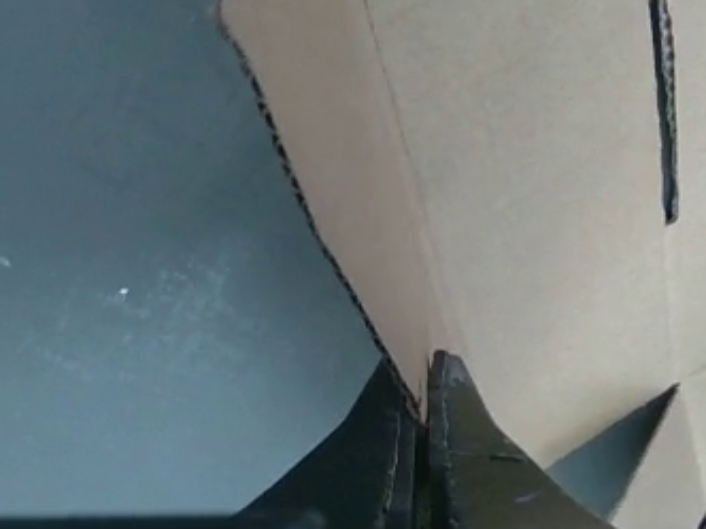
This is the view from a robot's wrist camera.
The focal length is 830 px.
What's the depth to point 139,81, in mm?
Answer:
Point 139,81 sits about 145 millimeters away.
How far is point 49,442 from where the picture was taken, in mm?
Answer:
Around 172 millimeters.
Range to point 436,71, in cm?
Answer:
Its depth is about 16 centimeters.
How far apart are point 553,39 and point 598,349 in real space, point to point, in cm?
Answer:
I'd say 9 centimeters.
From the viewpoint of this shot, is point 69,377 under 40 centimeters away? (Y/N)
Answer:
Y.
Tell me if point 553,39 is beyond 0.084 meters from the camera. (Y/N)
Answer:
Y.
